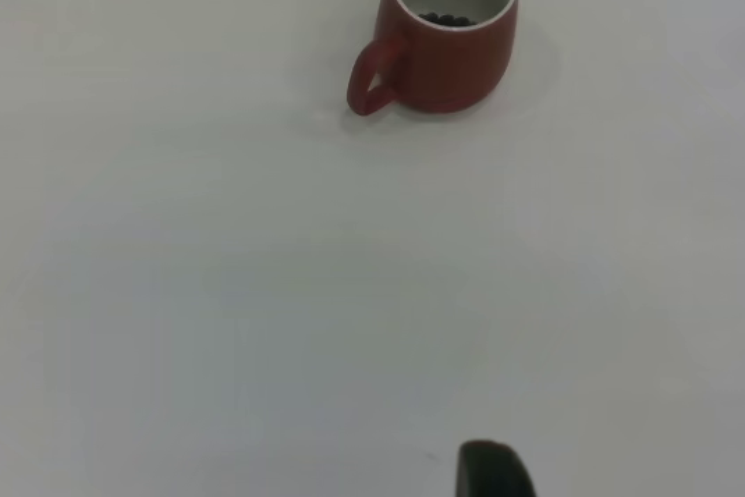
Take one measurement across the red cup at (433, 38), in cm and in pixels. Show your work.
Physical span ≈ 8.9 cm
Endpoints: (373, 38), (514, 38)
Span in pixels = 514 − 373 = 141 px
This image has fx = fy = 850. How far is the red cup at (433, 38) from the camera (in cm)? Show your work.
Depth = focal length × physical span ÷ span in pixels = 850 × 8.9 ÷ 141 = 53.7 cm
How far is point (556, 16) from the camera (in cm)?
61.4
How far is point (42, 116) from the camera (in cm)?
59.5
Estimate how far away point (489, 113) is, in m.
0.587
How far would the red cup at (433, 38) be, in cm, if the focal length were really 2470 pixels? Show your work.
Depth = focal length × physical span ÷ span in pixels = 2470 × 8.9 ÷ 141 = 155.9 cm
